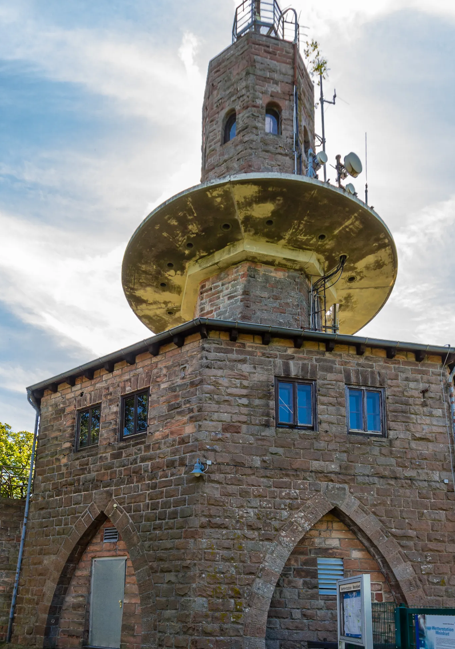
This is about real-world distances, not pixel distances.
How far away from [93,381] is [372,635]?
8.88m

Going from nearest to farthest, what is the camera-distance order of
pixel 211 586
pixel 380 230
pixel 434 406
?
pixel 211 586 → pixel 434 406 → pixel 380 230

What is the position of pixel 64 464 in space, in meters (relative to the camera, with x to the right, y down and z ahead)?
(-3.44, 2.96, 15.22)

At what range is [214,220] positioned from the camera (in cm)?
1583

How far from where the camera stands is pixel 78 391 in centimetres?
1563

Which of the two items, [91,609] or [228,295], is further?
[228,295]

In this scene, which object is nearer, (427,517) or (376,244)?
(427,517)

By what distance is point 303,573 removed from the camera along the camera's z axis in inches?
479

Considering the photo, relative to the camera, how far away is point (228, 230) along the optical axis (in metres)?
16.1

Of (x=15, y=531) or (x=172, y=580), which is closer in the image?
(x=172, y=580)

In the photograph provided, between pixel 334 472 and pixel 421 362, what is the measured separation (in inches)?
116

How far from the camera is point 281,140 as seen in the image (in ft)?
56.7

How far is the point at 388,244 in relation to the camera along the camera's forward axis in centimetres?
1674

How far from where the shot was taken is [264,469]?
12331 millimetres

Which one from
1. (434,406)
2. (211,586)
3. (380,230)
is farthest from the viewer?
(380,230)

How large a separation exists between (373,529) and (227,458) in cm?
285

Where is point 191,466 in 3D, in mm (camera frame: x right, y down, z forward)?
(-604, 2423, 12181)

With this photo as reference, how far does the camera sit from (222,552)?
11.7 meters

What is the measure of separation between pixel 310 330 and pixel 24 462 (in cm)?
1600

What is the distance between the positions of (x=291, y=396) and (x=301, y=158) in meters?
7.21

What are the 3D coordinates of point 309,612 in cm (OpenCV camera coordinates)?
(138, 481, 1197)

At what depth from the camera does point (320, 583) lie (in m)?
12.2

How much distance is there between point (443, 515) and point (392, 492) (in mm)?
1091
